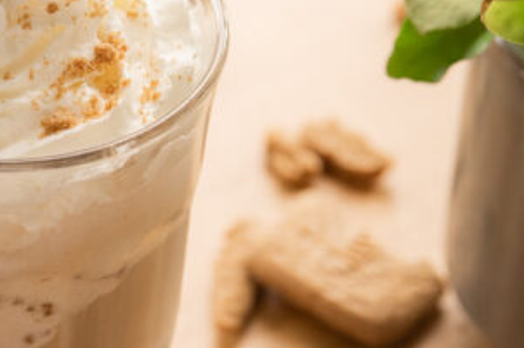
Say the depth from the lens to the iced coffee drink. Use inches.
16.7 in
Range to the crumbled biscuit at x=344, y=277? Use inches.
21.2 in
